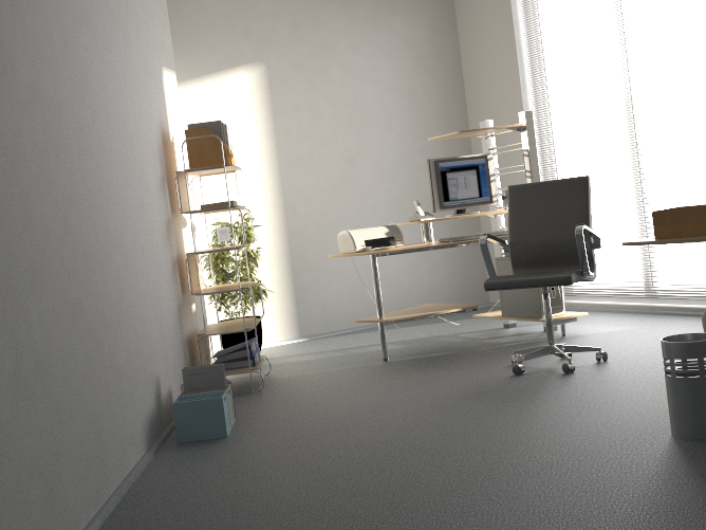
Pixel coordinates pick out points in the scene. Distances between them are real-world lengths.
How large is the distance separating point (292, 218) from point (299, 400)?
9.29ft

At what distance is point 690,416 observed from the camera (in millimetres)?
3540

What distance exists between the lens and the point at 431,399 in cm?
484

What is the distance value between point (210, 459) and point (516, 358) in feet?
7.03

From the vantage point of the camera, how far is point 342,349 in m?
7.01

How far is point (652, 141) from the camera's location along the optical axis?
6985mm

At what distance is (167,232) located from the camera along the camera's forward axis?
5471mm

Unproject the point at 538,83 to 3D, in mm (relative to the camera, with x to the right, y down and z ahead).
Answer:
(1539, -1511, 7817)

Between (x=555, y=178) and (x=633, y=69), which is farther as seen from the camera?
(x=555, y=178)

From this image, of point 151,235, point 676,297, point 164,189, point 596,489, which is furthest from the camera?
point 676,297

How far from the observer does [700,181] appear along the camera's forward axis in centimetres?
650

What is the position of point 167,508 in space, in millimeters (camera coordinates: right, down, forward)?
(-683, 894, 3444)

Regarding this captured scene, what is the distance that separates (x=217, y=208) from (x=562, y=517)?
3230 mm

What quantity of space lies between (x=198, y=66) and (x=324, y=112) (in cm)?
117

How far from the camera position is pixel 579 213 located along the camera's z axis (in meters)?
5.42

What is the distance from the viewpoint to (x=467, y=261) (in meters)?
8.62

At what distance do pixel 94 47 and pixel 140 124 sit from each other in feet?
2.85

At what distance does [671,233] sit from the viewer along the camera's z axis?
12.7 ft

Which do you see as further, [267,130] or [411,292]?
[411,292]

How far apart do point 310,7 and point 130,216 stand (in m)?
3.96

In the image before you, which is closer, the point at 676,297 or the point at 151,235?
the point at 151,235

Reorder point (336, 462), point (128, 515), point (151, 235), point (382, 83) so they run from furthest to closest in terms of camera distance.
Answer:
1. point (382, 83)
2. point (151, 235)
3. point (336, 462)
4. point (128, 515)

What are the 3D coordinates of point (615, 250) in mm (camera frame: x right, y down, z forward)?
(2027, -116, 7318)
